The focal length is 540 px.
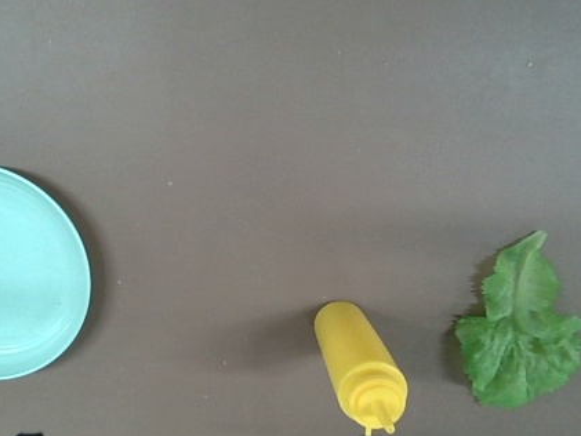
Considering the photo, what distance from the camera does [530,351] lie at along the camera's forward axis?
0.51 metres

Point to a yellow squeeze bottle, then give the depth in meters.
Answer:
(358,363), 0.365 meters

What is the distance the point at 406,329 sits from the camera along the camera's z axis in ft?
1.66

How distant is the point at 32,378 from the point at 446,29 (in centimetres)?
48.4

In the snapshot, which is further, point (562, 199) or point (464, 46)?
point (562, 199)

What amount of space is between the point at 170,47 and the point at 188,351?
0.27 meters

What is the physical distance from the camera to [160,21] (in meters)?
0.43

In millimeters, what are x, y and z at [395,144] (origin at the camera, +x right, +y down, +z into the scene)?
(88, -62, 470)

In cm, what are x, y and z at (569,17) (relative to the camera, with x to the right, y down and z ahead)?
(22.4, -16.1, 46.3)

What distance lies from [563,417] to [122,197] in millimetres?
475

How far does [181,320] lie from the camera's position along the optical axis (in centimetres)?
48.5

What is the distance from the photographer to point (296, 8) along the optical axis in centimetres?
44.3

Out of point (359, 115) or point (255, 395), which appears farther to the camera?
point (255, 395)

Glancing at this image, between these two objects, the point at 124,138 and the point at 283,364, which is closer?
the point at 124,138

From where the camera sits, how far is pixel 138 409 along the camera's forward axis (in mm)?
498

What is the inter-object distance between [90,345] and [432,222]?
0.33 m

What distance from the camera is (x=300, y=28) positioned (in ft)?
1.46

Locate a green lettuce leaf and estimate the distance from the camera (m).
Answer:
(518, 330), 0.499 m

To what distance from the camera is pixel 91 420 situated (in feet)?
1.63
